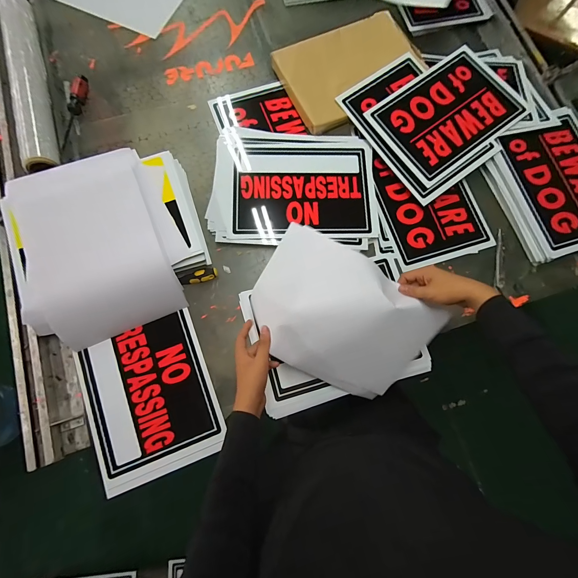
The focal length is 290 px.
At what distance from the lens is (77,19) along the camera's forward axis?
0.840 meters

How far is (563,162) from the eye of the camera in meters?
0.741

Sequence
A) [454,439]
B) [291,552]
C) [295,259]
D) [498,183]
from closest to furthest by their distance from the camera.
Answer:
1. [291,552]
2. [295,259]
3. [498,183]
4. [454,439]

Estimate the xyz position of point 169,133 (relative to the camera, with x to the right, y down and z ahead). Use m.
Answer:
(-0.314, -0.406, 0.771)

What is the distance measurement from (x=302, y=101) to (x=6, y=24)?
79.5 cm

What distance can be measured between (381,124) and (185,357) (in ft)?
2.431

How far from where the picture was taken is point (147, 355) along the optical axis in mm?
632

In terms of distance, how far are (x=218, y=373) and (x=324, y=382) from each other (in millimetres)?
226

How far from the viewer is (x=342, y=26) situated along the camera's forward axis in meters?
0.839

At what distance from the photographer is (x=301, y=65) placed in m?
0.780

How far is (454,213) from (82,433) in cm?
97.2

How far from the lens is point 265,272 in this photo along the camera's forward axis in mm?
560

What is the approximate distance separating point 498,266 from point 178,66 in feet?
3.246

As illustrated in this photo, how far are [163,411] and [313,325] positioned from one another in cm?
36.0

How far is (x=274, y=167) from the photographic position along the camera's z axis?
736 millimetres

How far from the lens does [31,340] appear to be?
60.2cm

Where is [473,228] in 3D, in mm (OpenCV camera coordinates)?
(458, -150, 731)

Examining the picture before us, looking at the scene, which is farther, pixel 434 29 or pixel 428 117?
pixel 434 29

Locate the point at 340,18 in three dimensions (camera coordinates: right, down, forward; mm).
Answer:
(150, -790, 861)

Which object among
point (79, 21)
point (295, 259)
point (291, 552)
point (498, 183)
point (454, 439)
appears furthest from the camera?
point (454, 439)

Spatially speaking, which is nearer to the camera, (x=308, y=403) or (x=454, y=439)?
(x=308, y=403)

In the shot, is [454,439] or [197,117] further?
[454,439]

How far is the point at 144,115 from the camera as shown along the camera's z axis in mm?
781
